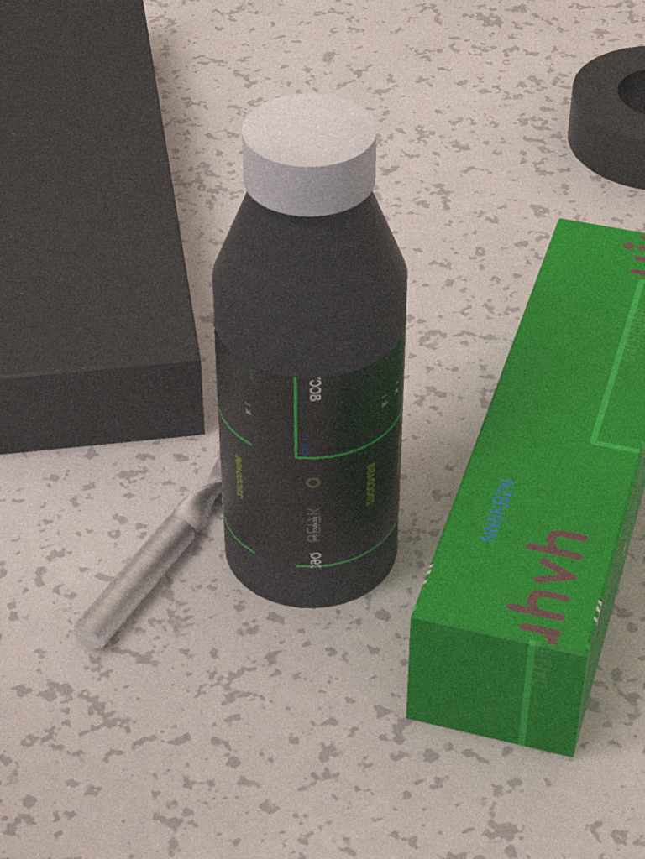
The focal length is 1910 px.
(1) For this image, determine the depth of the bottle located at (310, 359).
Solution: 43.8cm
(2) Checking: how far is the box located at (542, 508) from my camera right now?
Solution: 46.7cm
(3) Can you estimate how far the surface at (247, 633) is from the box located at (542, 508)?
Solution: 8.2cm
